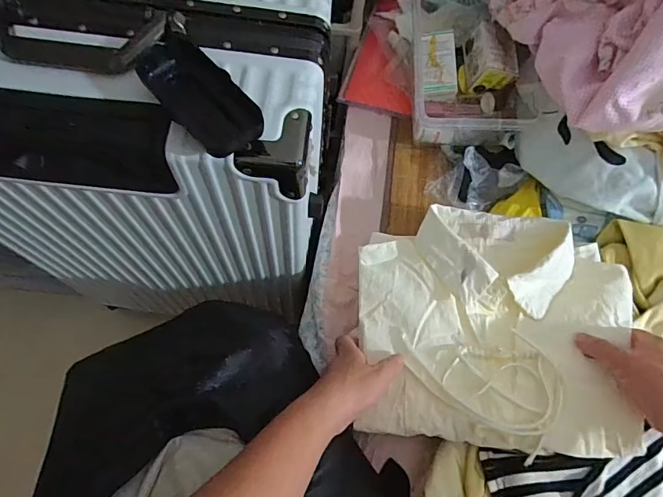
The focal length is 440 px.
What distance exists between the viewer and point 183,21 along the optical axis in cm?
38.6

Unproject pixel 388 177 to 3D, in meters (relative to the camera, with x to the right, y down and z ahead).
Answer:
(0.083, -0.102, 0.638)

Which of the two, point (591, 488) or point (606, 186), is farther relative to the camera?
point (606, 186)

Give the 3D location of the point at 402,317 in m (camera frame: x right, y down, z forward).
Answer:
(0.081, 0.079, 0.510)

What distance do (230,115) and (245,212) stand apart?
0.381ft

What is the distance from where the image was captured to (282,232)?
0.474m

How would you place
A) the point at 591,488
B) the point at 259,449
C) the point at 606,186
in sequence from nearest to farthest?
the point at 259,449 → the point at 591,488 → the point at 606,186

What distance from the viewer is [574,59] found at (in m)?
0.498

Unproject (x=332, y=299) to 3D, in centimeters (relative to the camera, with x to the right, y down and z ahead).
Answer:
(0.1, 6.6, 57.5)

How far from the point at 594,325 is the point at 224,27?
0.480 metres

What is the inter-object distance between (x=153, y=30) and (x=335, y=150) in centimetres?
34.8

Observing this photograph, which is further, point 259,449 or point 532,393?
point 532,393

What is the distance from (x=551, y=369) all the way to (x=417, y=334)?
13.9cm

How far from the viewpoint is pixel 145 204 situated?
1.450 feet

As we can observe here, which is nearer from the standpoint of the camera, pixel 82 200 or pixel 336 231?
pixel 82 200

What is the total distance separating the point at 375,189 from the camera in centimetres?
64.1

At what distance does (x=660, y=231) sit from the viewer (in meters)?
0.520

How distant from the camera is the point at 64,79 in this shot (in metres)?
0.367

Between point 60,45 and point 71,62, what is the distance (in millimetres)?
19

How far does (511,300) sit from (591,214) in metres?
0.161

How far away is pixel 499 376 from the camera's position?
463 millimetres

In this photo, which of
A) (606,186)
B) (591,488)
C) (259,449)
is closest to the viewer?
(259,449)

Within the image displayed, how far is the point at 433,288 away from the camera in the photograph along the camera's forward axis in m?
0.520
